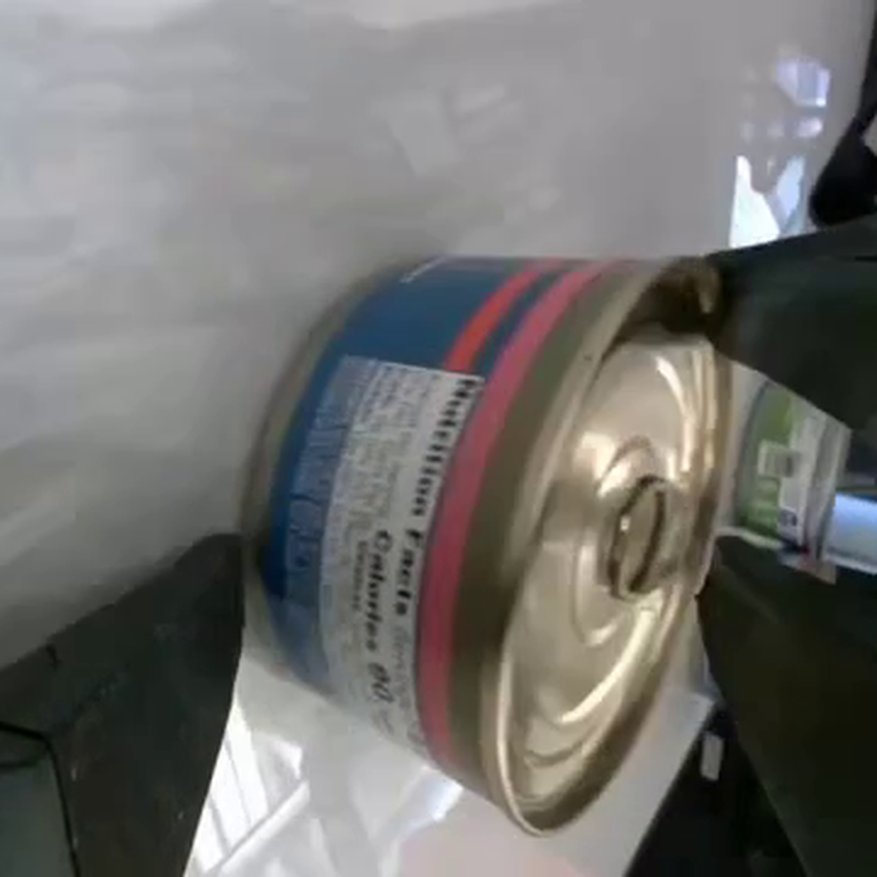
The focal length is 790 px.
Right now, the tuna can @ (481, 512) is 2.3 centimetres from the gripper tips.
